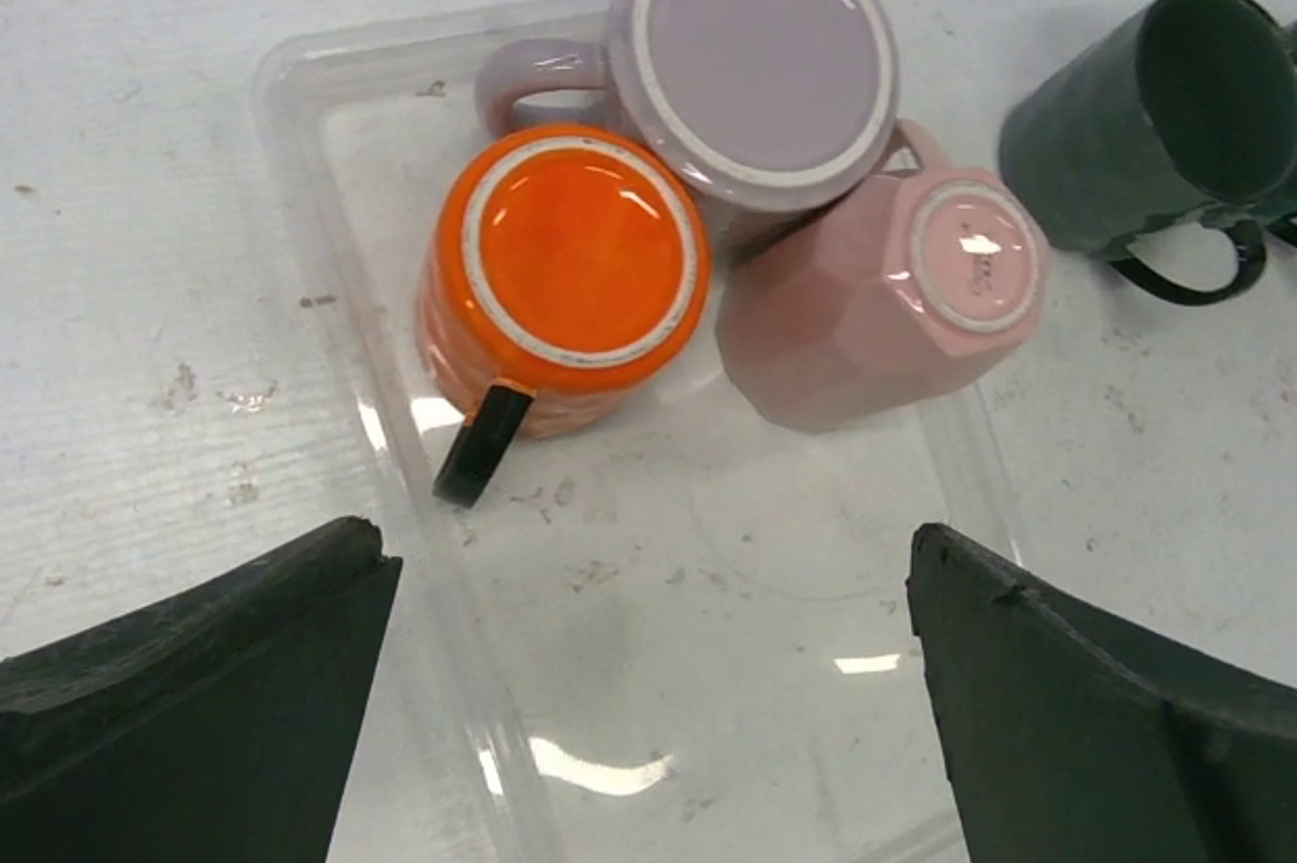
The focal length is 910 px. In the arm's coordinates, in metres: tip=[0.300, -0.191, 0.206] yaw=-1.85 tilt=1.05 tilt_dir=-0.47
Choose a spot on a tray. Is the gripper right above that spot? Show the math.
Tray: pixel (670, 651)
Going straight down, the gripper lands at: (492, 550)
Gap right in the picture ≈ 0.069 m
Gap up in the picture ≈ -0.037 m
Picture right, in the arm's axes = (cos(yaw), sin(yaw)) = (cos(-1.85), sin(-1.85)) = (-0.276, -0.961)
Picture up, in the arm's axes = (-sin(yaw), cos(yaw)) = (0.961, -0.276)
Move = gap right × picture right + gap up × picture up = 0.069 × (-0.276, -0.961) + (-0.037) × (0.961, -0.276) = (-0.055, -0.056) m
Goal = tip + move = (0.300, -0.191) + (-0.055, -0.056) = (0.245, -0.247) m
Length of the move = √((-0.055)² + (-0.056)²) = 0.078 m
Lined up (within 0.02 m)? 0.078 ≥ 0.02, so no
